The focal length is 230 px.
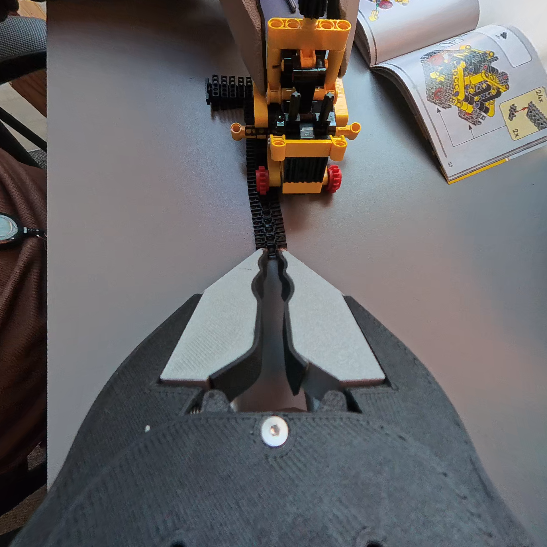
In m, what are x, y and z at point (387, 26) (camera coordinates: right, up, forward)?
(0.091, 0.198, 0.184)

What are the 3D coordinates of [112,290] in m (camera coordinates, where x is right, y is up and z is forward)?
(-0.107, -0.011, 0.153)

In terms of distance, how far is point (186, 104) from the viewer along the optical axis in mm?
188

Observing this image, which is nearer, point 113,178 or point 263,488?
point 263,488

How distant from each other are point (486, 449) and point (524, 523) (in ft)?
0.117

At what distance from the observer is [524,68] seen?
0.169m

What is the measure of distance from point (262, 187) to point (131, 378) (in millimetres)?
129

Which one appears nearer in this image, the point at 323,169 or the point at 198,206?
the point at 323,169

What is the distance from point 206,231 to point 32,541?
14.4cm

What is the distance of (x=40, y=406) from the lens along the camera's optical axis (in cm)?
22.6

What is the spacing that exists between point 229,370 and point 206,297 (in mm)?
37

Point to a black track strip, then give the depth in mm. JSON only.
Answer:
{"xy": [267, 219], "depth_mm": 160}

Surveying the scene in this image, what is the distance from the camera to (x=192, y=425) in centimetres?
5.1

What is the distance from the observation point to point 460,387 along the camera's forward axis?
0.135m

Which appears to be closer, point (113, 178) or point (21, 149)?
point (113, 178)

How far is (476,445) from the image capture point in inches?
5.04

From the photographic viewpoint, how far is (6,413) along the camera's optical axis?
20.3cm

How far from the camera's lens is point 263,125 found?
139 millimetres
